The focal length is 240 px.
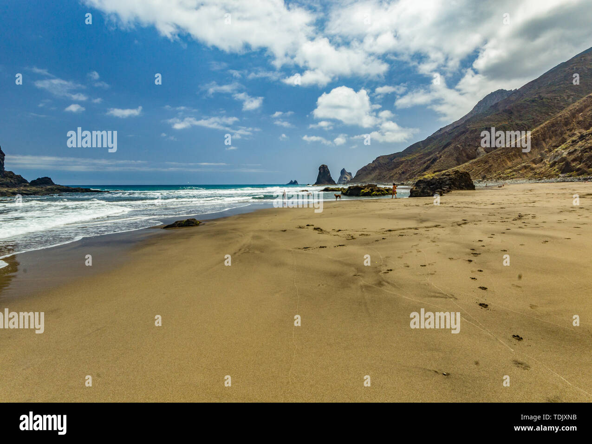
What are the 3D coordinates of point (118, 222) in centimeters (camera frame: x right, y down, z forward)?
(-1159, 2, 1606)

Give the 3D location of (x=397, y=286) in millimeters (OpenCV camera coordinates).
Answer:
(2044, 1292, 4882)

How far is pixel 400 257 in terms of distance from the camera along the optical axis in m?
6.62

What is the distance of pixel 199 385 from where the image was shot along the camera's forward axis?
2.59 meters

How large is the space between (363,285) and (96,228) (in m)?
15.1

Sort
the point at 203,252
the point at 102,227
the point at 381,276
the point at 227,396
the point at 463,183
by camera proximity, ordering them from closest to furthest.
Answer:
the point at 227,396
the point at 381,276
the point at 203,252
the point at 102,227
the point at 463,183

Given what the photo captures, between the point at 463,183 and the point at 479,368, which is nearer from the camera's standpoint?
the point at 479,368

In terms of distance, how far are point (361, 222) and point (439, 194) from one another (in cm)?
2083

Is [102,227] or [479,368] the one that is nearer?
[479,368]

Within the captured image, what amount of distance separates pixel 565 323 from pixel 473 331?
1.26 meters

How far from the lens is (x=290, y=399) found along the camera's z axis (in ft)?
7.94

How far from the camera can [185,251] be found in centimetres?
840

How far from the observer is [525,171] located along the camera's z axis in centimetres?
5033

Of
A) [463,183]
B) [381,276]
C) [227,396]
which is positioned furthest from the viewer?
[463,183]

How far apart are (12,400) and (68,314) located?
2080 millimetres

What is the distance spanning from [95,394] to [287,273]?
396cm

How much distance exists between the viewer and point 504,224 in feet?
30.9

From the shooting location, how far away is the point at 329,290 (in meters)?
4.95

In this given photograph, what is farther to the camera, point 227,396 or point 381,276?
point 381,276

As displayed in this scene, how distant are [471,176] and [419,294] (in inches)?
3106

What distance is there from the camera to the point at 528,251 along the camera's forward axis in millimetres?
6085

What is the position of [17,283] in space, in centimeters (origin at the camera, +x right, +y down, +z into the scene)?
(-663, 146, 589)

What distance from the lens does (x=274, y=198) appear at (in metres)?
40.8
